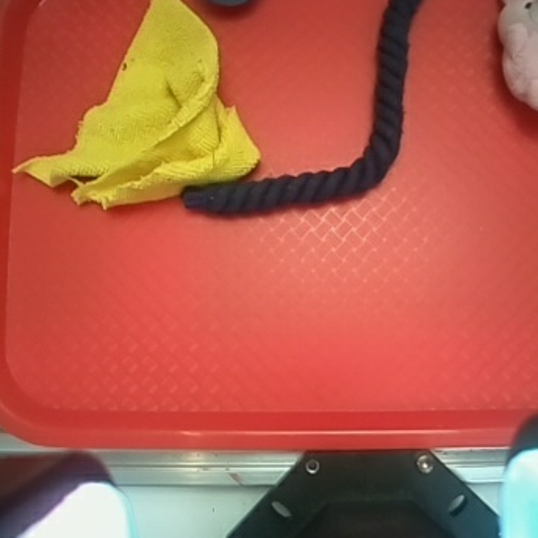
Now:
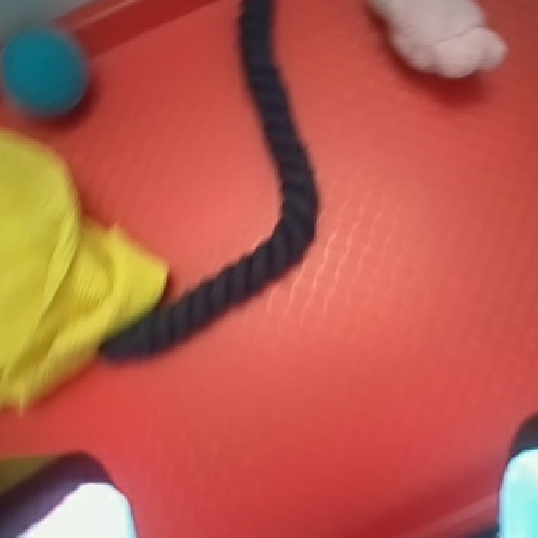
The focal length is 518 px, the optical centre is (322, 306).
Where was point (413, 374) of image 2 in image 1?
[408, 317]
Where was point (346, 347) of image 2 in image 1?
[366, 275]
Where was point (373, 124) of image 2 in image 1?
[459, 119]
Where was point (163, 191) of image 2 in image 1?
[279, 98]
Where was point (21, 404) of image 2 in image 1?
[103, 203]
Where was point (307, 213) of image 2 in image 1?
[384, 161]
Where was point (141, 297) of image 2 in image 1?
[233, 167]
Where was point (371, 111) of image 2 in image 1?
[462, 109]
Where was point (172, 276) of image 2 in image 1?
[261, 163]
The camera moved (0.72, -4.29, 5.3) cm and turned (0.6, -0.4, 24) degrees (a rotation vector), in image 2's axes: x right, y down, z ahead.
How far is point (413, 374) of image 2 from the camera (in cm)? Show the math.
In image 1: (408, 317)
Lens distortion: small
Without the rotation = (408, 317) rotated by (-0.6, 0.4, -24) degrees = (410, 286)
Disparity in y = 286 − 374 = -88 px
Pixels from centre = 286 − 306 = -20 px
Depth = (focal length × move down − pixels from centre × move ahead) / disparity = (518 × (-4.29) − (-20) × 5.3) / (-88) = (-2222.22 − (-106)) / (-88) = -2116.22 / (-88) = 24.0 cm
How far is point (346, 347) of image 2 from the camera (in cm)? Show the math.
In image 1: (366, 275)
Lens distortion: small
Without the rotation = (366, 275) rotated by (-0.6, 0.4, -24) degrees = (354, 264)
Disparity in y = 264 − 347 = -83 px
Pixels from centre = 264 − 306 = -42 px
Depth = (focal length × move down − pixels from centre × move ahead) / disparity = (518 × (-4.29) − (-42) × 5.3) / (-83) = (-2222.22 − (-222.6)) / (-83) = -1999.62 / (-83) = 24.1 cm
